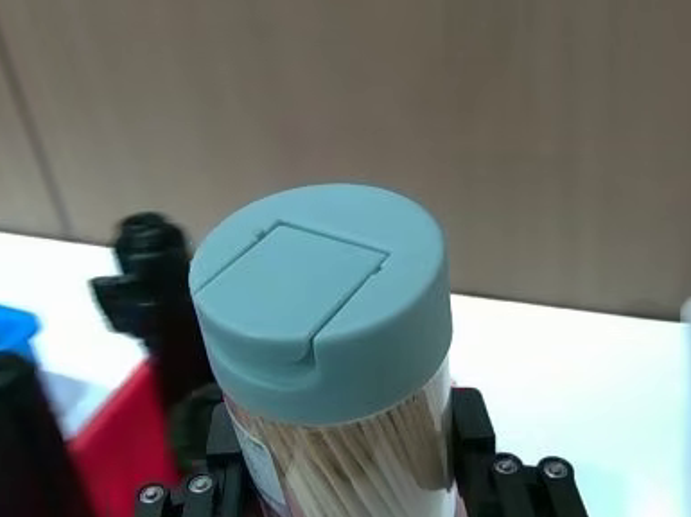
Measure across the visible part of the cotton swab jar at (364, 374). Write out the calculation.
True size ≈ 4.0 cm
Endpoints: (219, 383), (447, 370)
Size in the image = √((447 − 219)² + (383 − 370)²) = 228 px
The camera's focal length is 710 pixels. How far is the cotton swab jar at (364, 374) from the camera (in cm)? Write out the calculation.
Distance from the camera = focal length × true size ÷ size in the image = 710 × 4.0 ÷ 228 = 12.5 cm
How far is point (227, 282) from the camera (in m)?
0.122
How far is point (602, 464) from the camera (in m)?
0.384
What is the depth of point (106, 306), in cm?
35.2
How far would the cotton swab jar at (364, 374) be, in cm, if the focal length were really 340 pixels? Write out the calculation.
Distance from the camera = focal length × true size ÷ size in the image = 340 × 4.0 ÷ 228 = 6.0 cm
